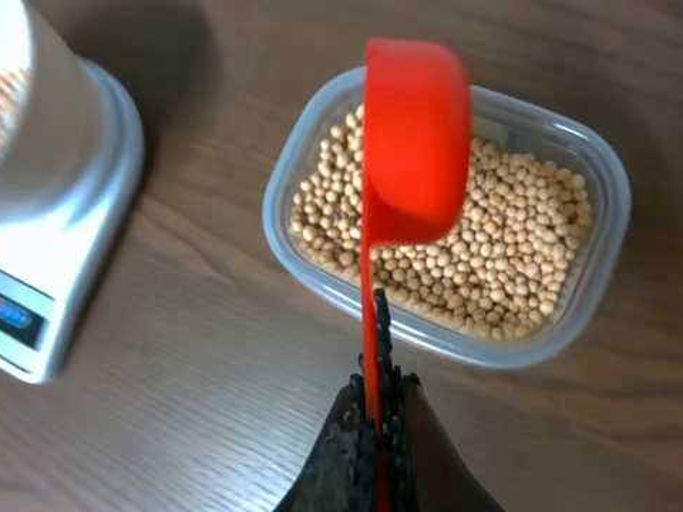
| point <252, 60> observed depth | 33.7 cm |
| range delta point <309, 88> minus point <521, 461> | 7.5 cm |
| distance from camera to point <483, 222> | 23.2 cm |
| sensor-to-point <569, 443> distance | 24.0 cm |
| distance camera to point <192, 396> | 30.2 cm |
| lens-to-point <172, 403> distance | 30.5 cm |
